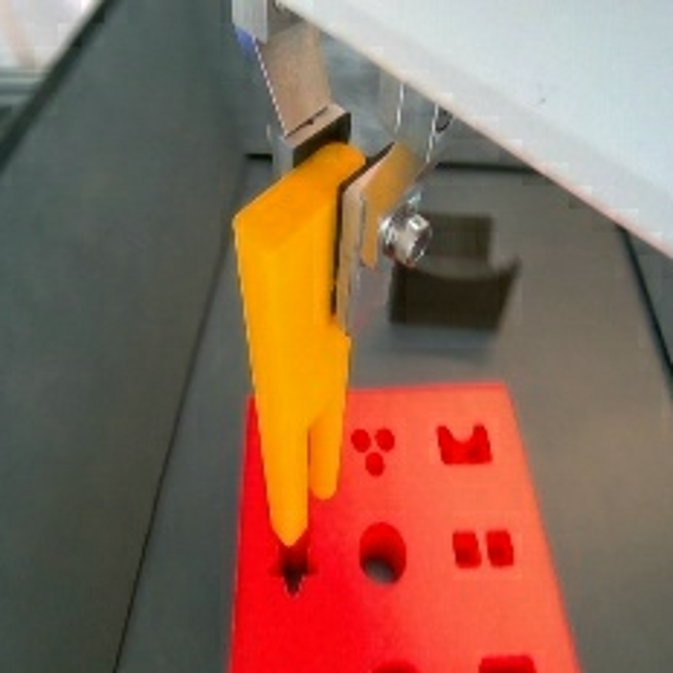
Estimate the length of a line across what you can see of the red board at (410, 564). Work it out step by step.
Physical span ≈ 22.6 cm
Edge pixels: (239, 564), (549, 564)
Span in the image = 549 − 239 = 310 px
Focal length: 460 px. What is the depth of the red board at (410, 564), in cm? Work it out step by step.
Distance = focal length × physical span ÷ span in the image = 460 × 22.6 ÷ 310 = 33.5 cm
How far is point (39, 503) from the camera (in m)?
0.339
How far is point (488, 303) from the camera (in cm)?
47.2
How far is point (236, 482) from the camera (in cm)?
42.2
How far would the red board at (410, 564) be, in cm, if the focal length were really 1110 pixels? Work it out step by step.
Distance = focal length × physical span ÷ span in the image = 1110 × 22.6 ÷ 310 = 80.9 cm
